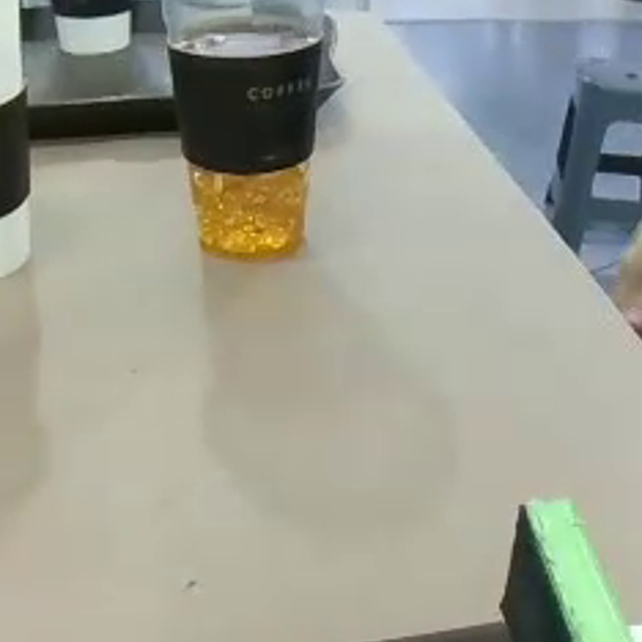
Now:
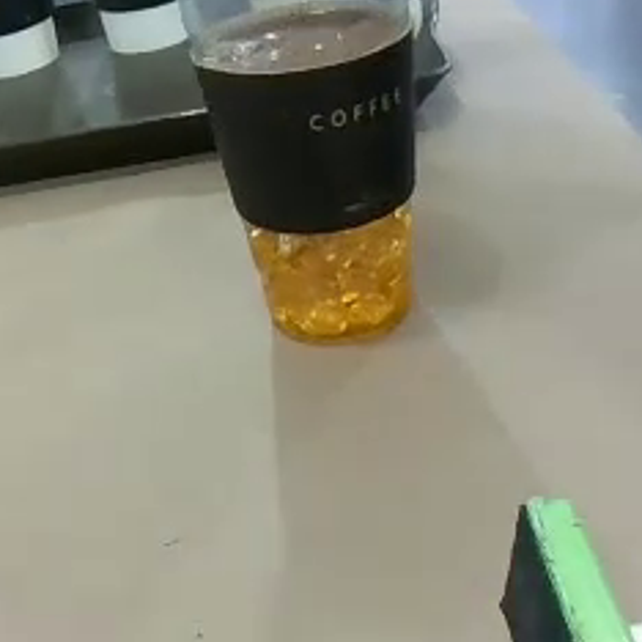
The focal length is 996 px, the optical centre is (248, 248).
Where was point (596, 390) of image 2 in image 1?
[431, 299]
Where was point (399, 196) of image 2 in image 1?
[301, 154]
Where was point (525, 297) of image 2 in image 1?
[385, 242]
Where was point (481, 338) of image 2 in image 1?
[351, 264]
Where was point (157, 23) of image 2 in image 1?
[106, 29]
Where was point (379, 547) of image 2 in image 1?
[276, 376]
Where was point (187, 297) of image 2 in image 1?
[133, 227]
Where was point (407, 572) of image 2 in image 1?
[295, 391]
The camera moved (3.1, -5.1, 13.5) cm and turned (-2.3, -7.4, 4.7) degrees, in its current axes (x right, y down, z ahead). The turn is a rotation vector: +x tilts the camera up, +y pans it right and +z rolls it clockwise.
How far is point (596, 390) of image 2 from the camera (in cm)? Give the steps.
Match in image 1: (431, 299)
Lens distortion: too large to triangulate
Depth by eye ≈ 31.4 cm
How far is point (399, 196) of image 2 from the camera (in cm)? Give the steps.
Match in image 1: (301, 154)
Lens distortion: small
Corrected for the turn = (301, 154) rotated by (2.3, 7.4, -4.7) degrees = (422, 102)
Parallax in y = 102 - 196 = -94 px
Pixels from centre = 102 - 248 = -146 px
Depth = (focal length · move down - pixels from centre · move ahead) / parallax = (996 · (-5.1) - (-146) · 13.5) / (-94) = (-5079.6 - (-1971)) / (-94) = -3108.6 / (-94) = 33.1 cm
